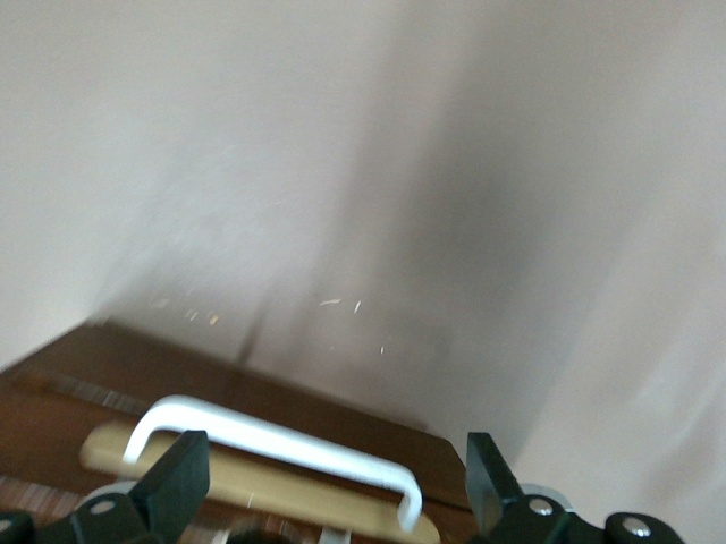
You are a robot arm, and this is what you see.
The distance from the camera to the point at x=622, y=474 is 0.47 m.
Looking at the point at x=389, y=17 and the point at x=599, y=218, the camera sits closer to the point at x=389, y=17.
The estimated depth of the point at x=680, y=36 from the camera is 0.39 m.
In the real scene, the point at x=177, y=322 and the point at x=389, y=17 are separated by 0.30 m, point to point.
